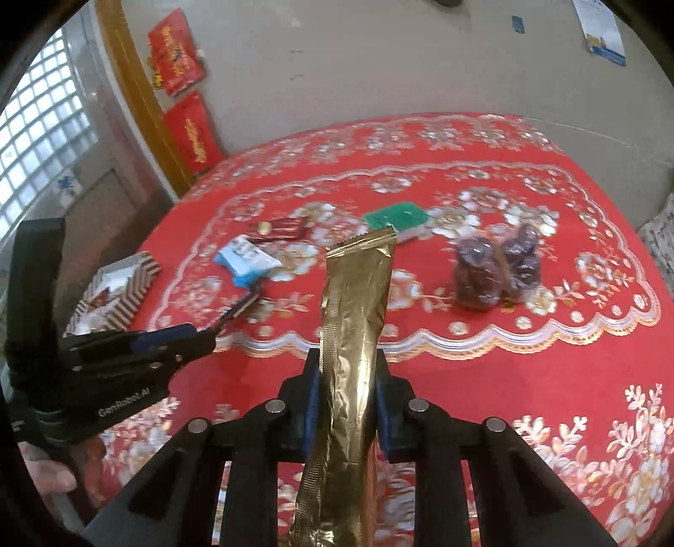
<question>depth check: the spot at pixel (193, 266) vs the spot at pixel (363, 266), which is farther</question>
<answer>The spot at pixel (193, 266) is the more distant one.</answer>
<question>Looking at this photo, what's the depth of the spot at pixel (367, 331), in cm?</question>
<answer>I'd estimate 11.0cm.</answer>
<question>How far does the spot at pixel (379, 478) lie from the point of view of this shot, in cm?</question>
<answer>11.8cm.</answer>
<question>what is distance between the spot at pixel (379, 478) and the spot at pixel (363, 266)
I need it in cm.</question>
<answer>Around 12.1cm, point to point.</answer>
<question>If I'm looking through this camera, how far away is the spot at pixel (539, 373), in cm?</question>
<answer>About 12.8cm from the camera.</answer>
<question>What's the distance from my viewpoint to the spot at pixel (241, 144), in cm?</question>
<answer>62.8cm.</answer>
